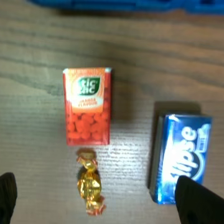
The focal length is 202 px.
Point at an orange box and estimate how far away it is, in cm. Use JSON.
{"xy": [86, 106], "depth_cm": 16.1}
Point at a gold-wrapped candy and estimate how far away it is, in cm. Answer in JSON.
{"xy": [89, 190], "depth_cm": 17.8}
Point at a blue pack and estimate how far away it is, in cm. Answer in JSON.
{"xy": [180, 158], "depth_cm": 15.8}
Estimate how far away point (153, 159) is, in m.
0.18
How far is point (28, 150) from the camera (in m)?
0.18
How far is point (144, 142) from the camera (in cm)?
18.1
